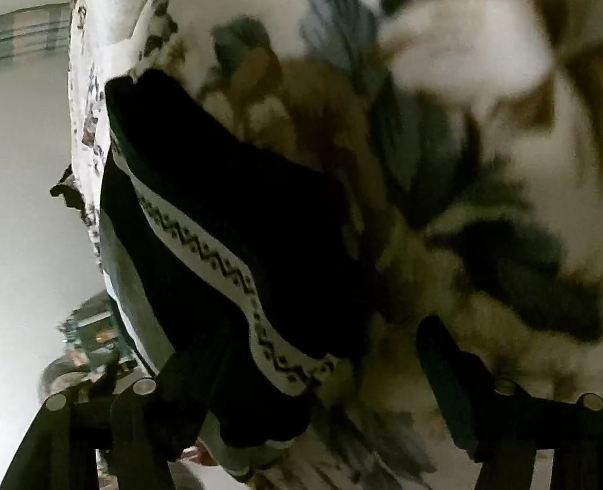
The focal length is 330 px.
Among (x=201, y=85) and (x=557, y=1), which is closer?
(x=557, y=1)

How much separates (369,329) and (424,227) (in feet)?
0.196

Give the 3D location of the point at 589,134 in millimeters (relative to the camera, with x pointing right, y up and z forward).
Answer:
(84, 32, 64)

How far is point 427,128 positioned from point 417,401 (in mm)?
124

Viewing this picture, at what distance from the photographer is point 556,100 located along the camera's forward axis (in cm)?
6.9

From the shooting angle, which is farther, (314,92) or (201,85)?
(201,85)

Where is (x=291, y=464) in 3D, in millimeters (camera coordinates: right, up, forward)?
(-15, -218, 273)

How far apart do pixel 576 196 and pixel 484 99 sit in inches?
1.71

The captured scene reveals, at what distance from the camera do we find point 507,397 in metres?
0.071

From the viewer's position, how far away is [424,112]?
0.340ft

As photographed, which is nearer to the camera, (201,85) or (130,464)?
(130,464)

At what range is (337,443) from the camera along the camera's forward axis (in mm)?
199

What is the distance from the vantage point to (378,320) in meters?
0.146

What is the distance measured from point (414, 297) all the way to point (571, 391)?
7.9 cm

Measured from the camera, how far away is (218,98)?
0.608 feet

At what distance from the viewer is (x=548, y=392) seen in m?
0.090

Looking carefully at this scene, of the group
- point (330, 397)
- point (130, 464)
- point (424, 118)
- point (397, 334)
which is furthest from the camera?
point (330, 397)

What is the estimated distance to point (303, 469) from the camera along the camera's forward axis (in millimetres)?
256

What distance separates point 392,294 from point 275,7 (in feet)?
0.499

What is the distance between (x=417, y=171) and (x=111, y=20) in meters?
0.372

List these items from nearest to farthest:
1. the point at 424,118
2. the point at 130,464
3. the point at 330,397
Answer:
the point at 130,464 → the point at 424,118 → the point at 330,397

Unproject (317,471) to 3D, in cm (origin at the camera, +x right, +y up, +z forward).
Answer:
(1.0, -19.8, 23.7)

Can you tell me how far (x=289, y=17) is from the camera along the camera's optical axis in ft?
0.433
